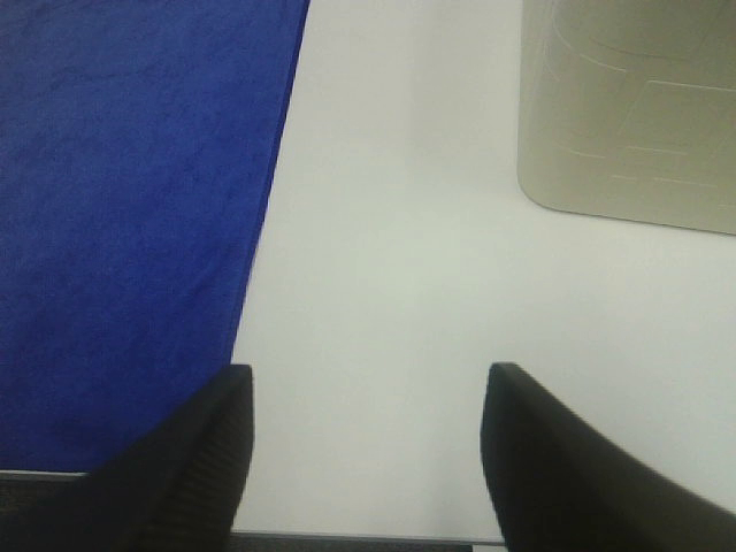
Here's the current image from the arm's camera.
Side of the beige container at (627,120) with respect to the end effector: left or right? right
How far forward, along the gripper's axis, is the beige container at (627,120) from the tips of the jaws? about 235 millimetres
